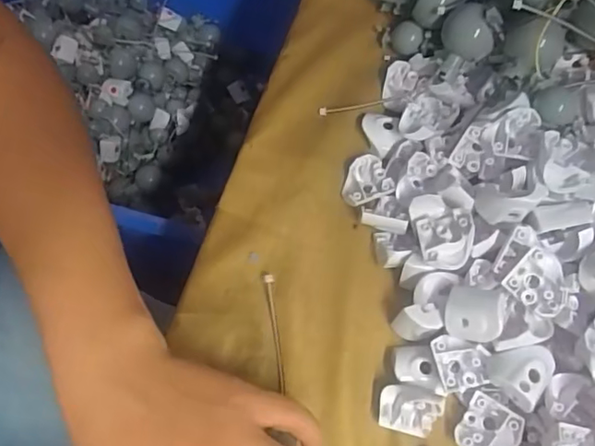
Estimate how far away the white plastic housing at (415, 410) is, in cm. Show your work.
Opposite edges: (378, 396), (443, 414)
Real span ≈ 3.8 cm
Apparent span = √((443 − 378)² + (414 − 396)²) = 67 px
Focal length ≈ 570 px
Distance = focal length × real span / apparent span = 570 × 3.8 / 67 = 32.3 cm
